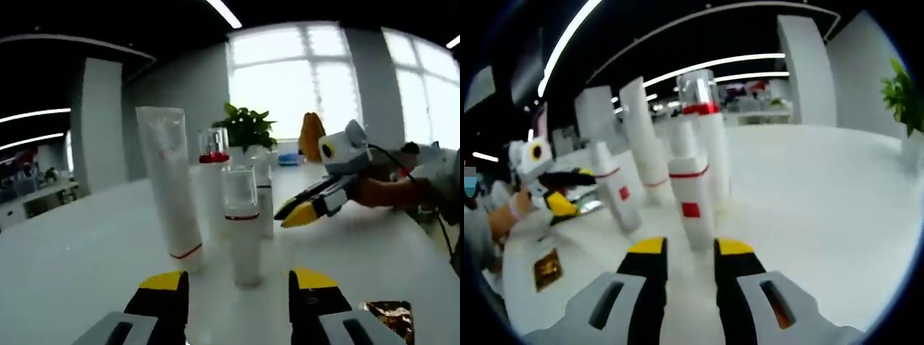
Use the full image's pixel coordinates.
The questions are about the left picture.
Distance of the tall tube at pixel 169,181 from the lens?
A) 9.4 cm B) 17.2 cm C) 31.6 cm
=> B
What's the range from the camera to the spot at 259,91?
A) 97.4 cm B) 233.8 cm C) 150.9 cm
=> B
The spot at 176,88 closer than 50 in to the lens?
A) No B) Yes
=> A
